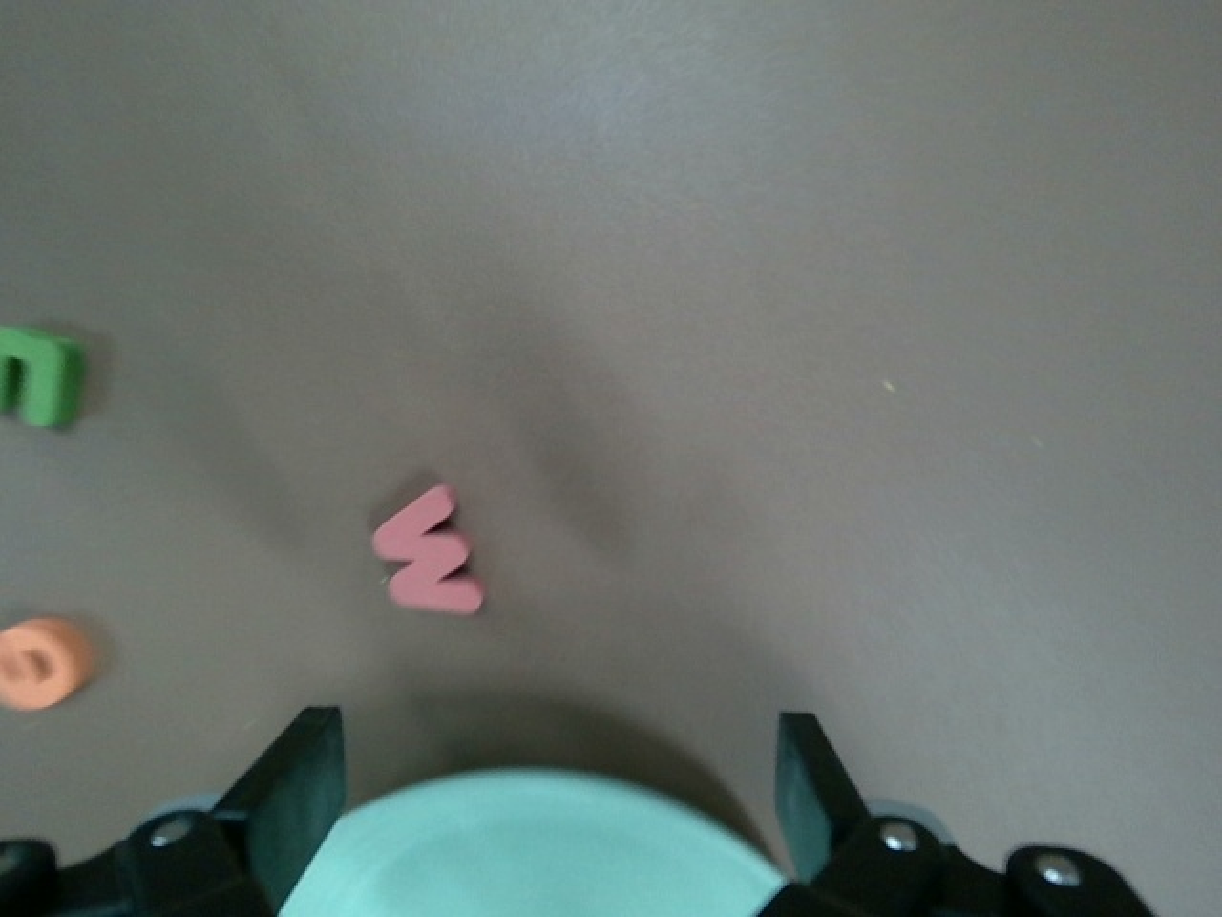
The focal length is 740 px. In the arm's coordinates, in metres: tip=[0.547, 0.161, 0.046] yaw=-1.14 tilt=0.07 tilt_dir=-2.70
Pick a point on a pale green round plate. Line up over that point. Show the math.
Pale green round plate: at (489, 841)
Going straight down, the gripper lands at: (576, 632)
Offset right in the picture: about -0.027 m
Offset up in the picture: about -0.064 m
Picture right, in the arm's axes = (cos(yaw), sin(yaw)) = (cos(-1.14), sin(-1.14)) = (0.418, -0.909)
Picture up, in the arm's axes = (-sin(yaw), cos(yaw)) = (0.909, 0.418)
Move = offset right * picture right + offset up * picture up = -0.027 * (0.418, -0.909) + (-0.064) * (0.909, 0.418) = (-0.069, -0.002) m
Target = tip + move = (0.547, 0.161) + (-0.069, -0.002) = (0.478, 0.159) m
Distance to move = sqrt((-0.069)^2 + (-0.002)^2) = 0.069 m
Lined up to begin with (within 0.02 m)? 0.069 >= 0.02, so no
